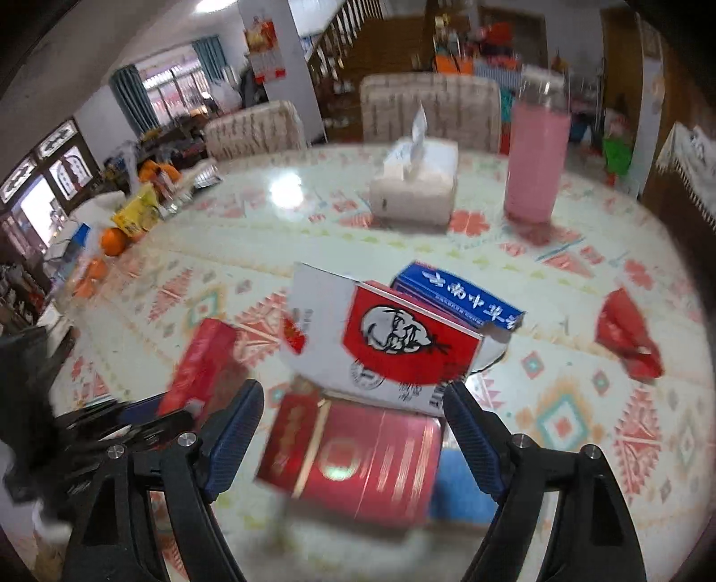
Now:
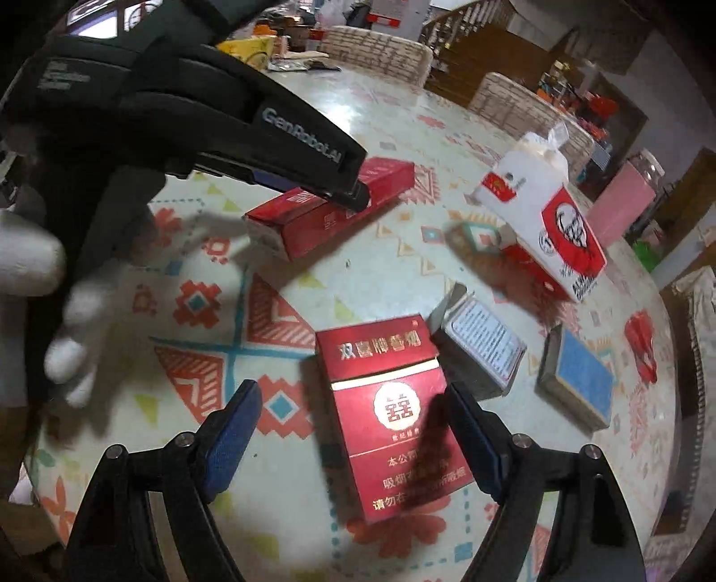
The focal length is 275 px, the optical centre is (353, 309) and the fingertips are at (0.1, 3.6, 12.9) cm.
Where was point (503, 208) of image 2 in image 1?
[299, 361]
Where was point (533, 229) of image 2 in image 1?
[340, 370]
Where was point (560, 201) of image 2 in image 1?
[361, 313]
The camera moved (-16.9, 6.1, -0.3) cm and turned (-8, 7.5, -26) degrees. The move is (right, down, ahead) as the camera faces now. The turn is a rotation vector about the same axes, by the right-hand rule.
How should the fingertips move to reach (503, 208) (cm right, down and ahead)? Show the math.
Match in image 1: (299, 361)
Lens distortion: too large to triangulate
Depth by eye ≈ 16.8 cm
Right of the camera ≈ 10.8 cm
Down from the camera ≈ -7.3 cm
From the fingertips = (right, down, depth) - fingertips = (10.8, -7.3, 16.8) - (0.1, 3.6, 12.9) = (10.7, -10.9, 3.9) cm
Between the fingers? no
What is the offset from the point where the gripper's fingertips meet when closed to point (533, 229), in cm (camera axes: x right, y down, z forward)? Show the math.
Match in image 1: (340, 370)
Lens distortion: too large to triangulate
Depth by eye ≈ 16.3 cm
Right of the camera ≈ 13.1 cm
Down from the camera ≈ -5.8 cm
From the fingertips = (right, down, depth) - fingertips = (13.1, -5.8, 16.3) - (0.1, 3.6, 12.9) = (13.0, -9.4, 3.4) cm
Between the fingers? no
